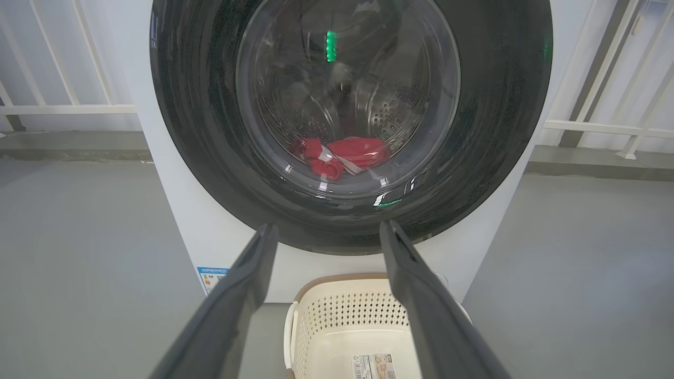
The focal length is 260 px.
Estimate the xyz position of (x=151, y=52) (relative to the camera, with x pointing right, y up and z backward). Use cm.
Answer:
(-20.3, 14.6, -27.7)

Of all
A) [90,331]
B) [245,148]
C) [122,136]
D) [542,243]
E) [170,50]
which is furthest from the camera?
[122,136]

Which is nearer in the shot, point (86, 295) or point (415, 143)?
point (415, 143)

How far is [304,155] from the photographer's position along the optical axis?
0.469m

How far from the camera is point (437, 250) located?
0.485 metres

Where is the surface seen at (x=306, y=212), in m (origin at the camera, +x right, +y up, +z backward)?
(-0.044, -0.044, -0.397)

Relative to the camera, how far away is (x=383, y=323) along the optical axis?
53.9cm

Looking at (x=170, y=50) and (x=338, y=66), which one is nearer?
(x=170, y=50)

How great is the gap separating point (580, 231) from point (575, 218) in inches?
3.20

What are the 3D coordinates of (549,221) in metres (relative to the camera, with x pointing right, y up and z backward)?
(0.747, -0.128, -0.880)

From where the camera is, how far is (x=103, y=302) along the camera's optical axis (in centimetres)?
56.1

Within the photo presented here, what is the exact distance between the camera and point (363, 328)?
0.535 meters

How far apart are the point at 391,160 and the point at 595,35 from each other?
1.329 meters

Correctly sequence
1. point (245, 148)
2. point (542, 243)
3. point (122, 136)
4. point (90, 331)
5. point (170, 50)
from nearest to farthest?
point (170, 50) < point (245, 148) < point (90, 331) < point (542, 243) < point (122, 136)

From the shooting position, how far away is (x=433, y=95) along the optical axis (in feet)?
1.213

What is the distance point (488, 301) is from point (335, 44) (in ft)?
2.114

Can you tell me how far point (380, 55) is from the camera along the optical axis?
1.211 feet

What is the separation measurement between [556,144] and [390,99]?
56.89 inches

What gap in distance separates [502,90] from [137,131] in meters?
1.401

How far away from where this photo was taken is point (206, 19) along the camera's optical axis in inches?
10.88

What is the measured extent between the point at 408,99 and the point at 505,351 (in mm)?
525

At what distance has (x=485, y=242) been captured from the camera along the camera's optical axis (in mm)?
474

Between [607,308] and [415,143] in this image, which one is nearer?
[415,143]
